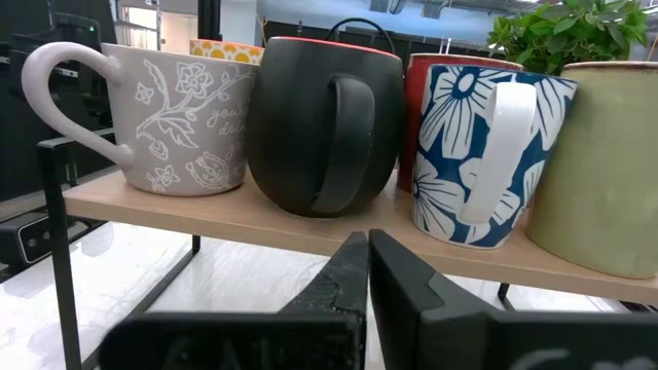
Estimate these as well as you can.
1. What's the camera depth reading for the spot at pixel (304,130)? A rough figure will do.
17 centimetres
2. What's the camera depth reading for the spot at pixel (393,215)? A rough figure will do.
24 centimetres
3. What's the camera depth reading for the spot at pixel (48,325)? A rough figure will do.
29 centimetres
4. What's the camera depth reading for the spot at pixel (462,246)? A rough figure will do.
21 centimetres
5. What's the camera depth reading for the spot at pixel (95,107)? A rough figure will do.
74 centimetres
